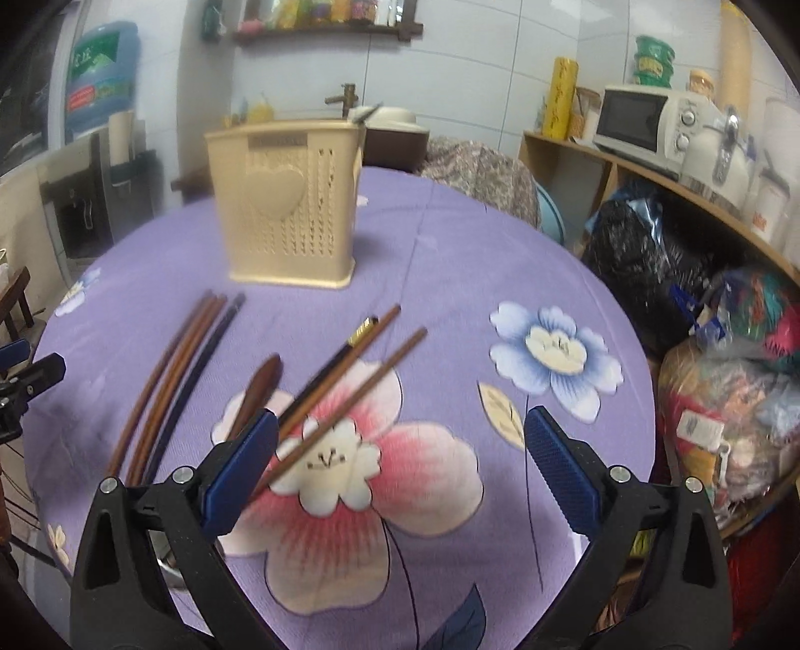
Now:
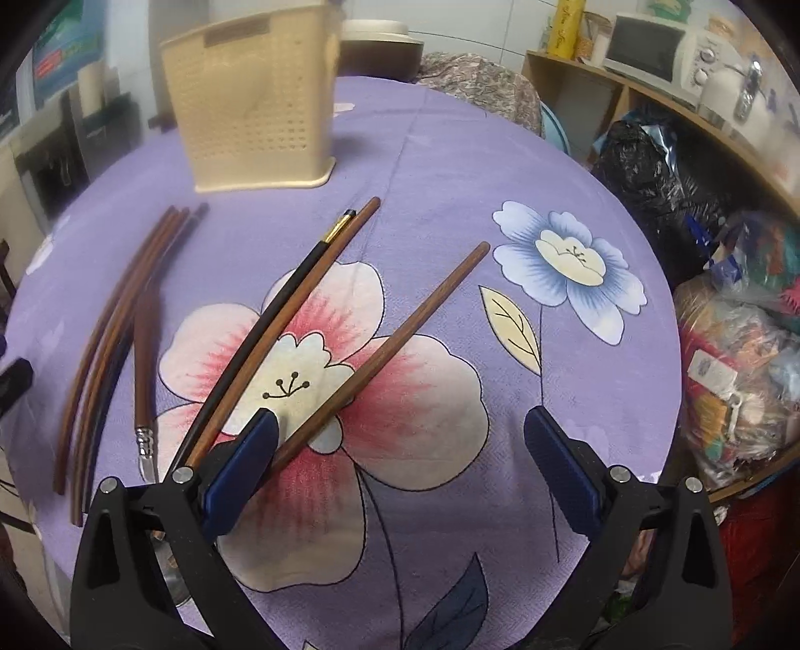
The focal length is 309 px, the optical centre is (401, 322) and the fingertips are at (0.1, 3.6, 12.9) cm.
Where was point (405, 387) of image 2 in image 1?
[419, 462]
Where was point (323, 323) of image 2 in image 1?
[354, 412]
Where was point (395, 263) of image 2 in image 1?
[409, 363]
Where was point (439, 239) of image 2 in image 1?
[444, 341]
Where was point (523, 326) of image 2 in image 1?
[512, 413]
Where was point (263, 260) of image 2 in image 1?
[297, 354]
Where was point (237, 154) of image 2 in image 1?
[272, 252]
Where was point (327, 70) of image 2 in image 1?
[354, 182]
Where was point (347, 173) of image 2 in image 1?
[366, 276]
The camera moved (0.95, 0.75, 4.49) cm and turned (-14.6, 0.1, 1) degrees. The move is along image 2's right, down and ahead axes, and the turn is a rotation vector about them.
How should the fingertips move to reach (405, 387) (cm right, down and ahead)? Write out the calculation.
Match in image 1: (419, 462)
Lens distortion: too large to triangulate
Depth ≈ 13.6 cm
Right of the camera = (x - centre x) * depth / focal length = (405 - 401) * 13.6 / 309 = 0.2 cm
Down from the camera = (y - centre y) * depth / focal length = (387 - 322) * 13.6 / 309 = 2.9 cm
From the fingertips = (right, down, depth) - fingertips = (0.2, 2.9, 13.6) - (0.1, 3.6, 12.9) = (0.1, -0.7, 0.7) cm
Would the fingertips close on that exact spot? maybe
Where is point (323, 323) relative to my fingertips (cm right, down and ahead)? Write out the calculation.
Match in image 1: (354, 412)
Lens distortion: small
Without the rotation = (354, 412) rotated by (14.6, -0.1, -1) degrees = (356, 332)
Disparity in x = 356 - 323 = 33 px
Pixels from centre = 356 - 401 = -45 px
Depth = (focal length * move right - pixels from centre * move ahead) / disparity = (309 * 0.95 - (-45) * 4.49) / 33 = (293.55 - (-202.05)) / 33 = 495.6 / 33 = 15.0 cm
Right of the camera = (x - centre x) * depth / focal length = (323 - 401) * 15.0 / 309 = -3.8 cm
Down from the camera = (y - centre y) * depth / focal length = (323 - 322) * 15.0 / 309 = 0.0 cm
From the fingertips = (right, down, depth) - fingertips = (-3.8, 0.0, 15.0) - (0.1, 3.6, 12.9) = (-3.9, -3.6, 2.1) cm
Would the fingertips close on that exact spot? no
